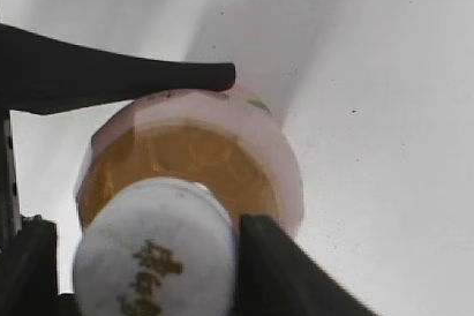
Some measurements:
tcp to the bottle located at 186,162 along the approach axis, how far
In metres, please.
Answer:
0.021 metres.
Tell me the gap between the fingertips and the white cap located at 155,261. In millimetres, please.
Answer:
Distance is 25 millimetres.
